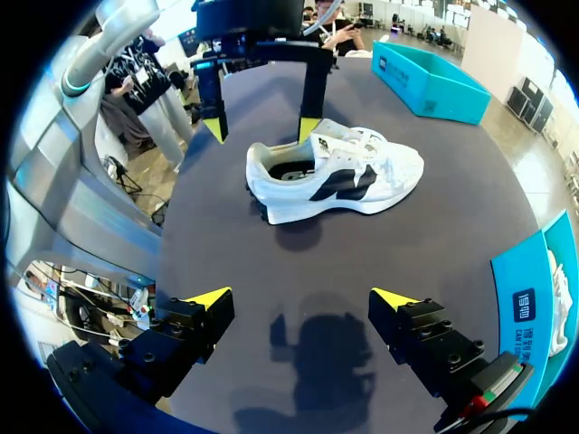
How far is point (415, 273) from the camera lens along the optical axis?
0.242m

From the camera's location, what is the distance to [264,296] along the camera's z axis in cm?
25.7

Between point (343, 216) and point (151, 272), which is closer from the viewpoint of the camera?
point (343, 216)

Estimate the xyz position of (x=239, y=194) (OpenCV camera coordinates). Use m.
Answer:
(-0.117, -0.051, 0.339)

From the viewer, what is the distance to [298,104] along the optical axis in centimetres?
45.3

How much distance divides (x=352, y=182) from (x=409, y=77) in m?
0.426

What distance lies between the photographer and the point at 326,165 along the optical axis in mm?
218

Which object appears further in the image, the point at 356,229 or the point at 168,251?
the point at 168,251

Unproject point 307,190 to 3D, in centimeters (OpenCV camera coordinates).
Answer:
(0.6, -4.0, 23.6)

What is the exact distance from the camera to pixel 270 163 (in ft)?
0.857

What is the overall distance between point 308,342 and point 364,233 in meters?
0.178

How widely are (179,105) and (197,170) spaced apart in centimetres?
138.5

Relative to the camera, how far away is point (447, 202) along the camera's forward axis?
281 mm

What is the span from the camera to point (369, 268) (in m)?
0.256

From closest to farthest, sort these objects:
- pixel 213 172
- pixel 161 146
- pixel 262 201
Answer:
pixel 262 201 < pixel 213 172 < pixel 161 146

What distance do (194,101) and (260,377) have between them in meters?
3.602

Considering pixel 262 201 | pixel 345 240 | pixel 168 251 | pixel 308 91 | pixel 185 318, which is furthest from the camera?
pixel 168 251

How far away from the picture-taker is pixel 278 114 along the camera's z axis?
1.447ft

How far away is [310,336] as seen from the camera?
0.738 ft

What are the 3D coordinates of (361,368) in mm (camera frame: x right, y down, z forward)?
(81, 201, 195)

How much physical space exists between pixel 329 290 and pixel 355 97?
51.2 centimetres

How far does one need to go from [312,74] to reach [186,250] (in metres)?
0.335

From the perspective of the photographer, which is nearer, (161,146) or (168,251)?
(168,251)
